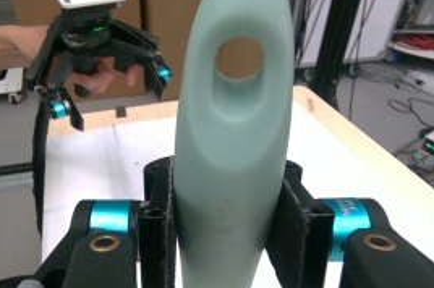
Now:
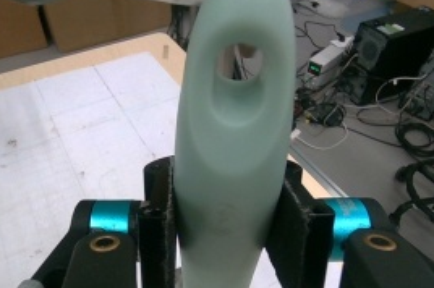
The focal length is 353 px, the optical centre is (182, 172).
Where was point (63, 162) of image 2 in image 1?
hidden
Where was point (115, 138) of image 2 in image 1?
hidden
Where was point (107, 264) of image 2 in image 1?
on the gripper
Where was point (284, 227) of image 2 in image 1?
on the gripper
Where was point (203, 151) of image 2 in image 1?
moved
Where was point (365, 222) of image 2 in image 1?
on the gripper
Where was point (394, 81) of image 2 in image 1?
out of view
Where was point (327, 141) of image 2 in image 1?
out of view
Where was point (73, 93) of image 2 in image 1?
hidden
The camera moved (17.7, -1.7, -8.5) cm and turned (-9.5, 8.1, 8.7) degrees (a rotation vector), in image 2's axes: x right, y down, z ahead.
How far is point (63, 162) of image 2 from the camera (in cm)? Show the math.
In image 1: hidden, so can't triangulate
Depth by eye ≈ 58.5 cm
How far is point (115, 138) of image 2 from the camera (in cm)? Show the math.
In image 1: hidden, so can't triangulate
Depth by eye ≈ 62.1 cm
